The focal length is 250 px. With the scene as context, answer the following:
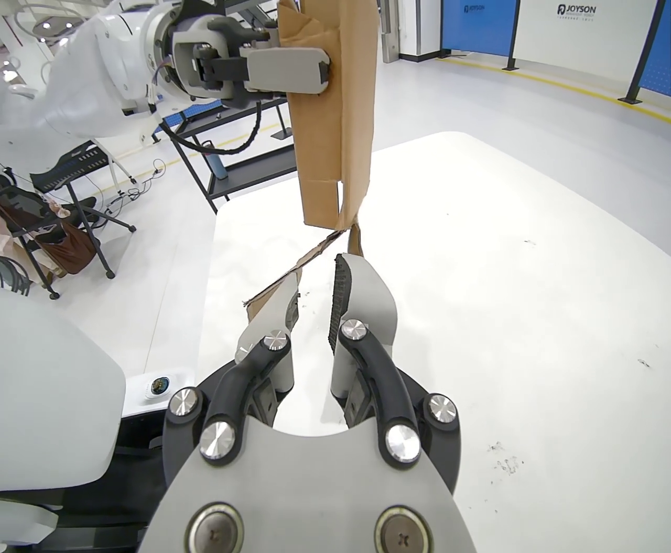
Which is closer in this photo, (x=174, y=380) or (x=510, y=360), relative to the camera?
(x=510, y=360)

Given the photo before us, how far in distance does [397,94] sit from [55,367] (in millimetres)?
3448

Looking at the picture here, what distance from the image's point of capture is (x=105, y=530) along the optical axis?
1.676ft

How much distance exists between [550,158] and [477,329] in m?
1.86

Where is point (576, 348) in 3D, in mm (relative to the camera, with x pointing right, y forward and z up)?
(255, 220, -74)

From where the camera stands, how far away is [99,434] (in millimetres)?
274

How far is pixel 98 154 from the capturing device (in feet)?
8.03

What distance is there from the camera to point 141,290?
143.0 cm

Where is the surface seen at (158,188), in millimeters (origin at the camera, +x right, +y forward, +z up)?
(-1498, 2392, 796)

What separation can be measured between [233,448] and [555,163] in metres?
2.07

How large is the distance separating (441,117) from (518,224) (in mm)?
2314

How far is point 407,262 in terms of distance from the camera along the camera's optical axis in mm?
345

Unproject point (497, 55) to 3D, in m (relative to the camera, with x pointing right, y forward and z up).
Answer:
(2.221, 2.704, 2.617)

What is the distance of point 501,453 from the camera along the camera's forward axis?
0.620 feet

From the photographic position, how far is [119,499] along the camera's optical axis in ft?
1.65

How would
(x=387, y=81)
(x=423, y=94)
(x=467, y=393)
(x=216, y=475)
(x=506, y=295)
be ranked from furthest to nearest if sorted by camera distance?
(x=387, y=81) > (x=423, y=94) > (x=506, y=295) > (x=467, y=393) > (x=216, y=475)

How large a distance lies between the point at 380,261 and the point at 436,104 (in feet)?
8.84

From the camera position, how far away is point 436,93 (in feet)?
8.06

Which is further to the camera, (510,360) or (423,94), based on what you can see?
(423,94)

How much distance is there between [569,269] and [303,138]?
0.34 meters

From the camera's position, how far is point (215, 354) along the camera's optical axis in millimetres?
324

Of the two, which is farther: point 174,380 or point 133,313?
point 133,313

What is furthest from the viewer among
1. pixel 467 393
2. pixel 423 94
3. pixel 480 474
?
pixel 423 94
